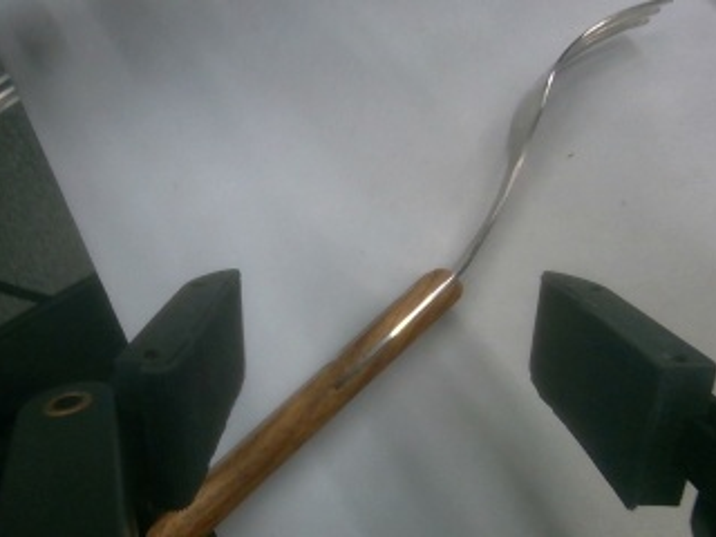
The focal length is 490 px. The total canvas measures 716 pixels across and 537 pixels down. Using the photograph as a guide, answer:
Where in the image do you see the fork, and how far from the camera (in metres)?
[397, 325], 0.123 metres

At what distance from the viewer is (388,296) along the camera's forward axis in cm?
14.0

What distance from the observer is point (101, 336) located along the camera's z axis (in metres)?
0.288

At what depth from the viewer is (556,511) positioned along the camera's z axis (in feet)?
0.388

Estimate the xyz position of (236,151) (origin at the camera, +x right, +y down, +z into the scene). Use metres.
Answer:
(-0.041, -0.039, 0.161)

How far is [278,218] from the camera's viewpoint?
151mm

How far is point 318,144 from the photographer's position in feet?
0.519

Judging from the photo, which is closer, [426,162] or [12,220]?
[426,162]

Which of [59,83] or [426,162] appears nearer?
[426,162]

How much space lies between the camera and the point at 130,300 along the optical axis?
0.487 ft

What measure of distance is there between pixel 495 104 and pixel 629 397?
0.110 meters

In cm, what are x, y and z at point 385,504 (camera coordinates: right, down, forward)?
(0.7, 6.0, 12.2)

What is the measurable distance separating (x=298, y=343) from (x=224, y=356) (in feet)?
0.169

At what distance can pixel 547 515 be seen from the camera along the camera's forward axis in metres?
0.118

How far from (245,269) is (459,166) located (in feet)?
0.239

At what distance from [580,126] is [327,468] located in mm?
125

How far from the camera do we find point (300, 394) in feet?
0.395

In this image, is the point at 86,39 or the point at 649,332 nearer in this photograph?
the point at 649,332
